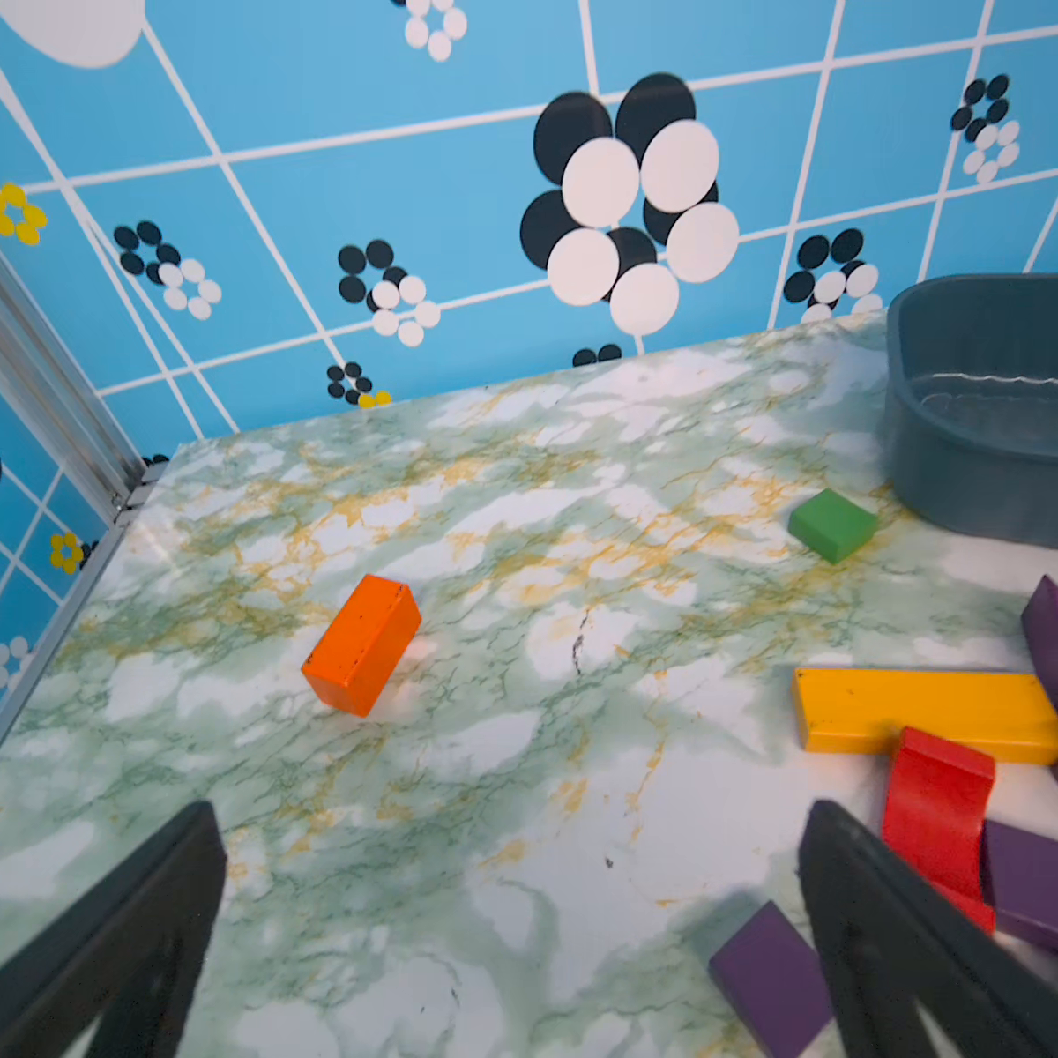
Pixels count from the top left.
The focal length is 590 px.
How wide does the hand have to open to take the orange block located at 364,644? approx. 3.9 centimetres
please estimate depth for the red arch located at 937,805 approx. 21.3 centimetres
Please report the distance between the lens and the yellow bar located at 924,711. approx. 23.9 centimetres
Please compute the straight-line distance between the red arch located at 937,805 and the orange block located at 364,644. approx. 23.8 centimetres
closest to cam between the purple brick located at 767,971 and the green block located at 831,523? the purple brick
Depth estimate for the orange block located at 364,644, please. approx. 29.0 centimetres
